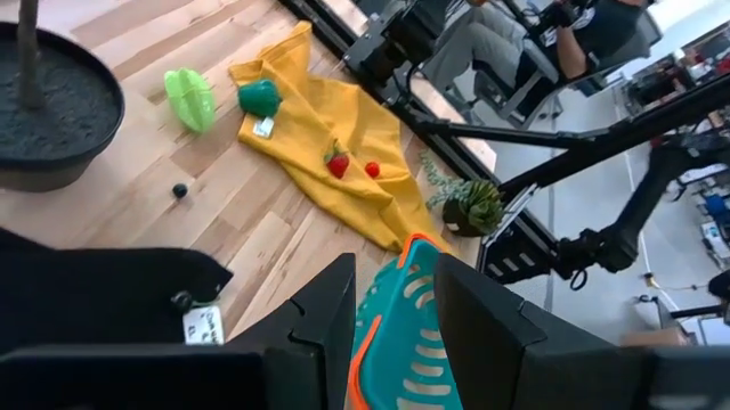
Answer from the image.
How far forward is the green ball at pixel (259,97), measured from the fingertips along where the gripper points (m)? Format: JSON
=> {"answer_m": 0.409}
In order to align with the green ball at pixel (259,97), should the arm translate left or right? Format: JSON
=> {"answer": "left"}
